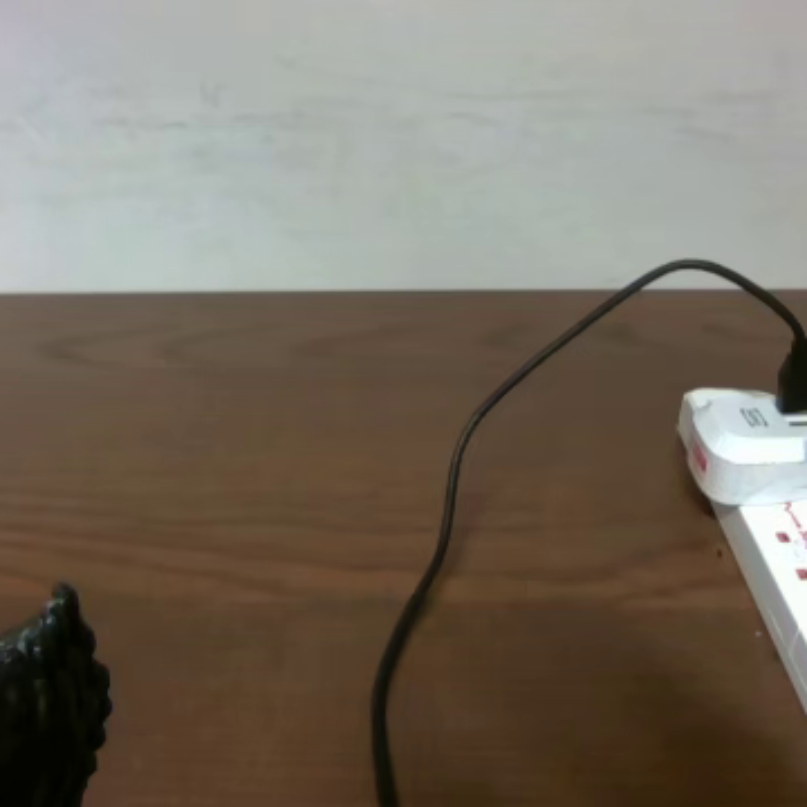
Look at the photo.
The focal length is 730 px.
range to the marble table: Not in frame
white adapter position in the image: (770,431)
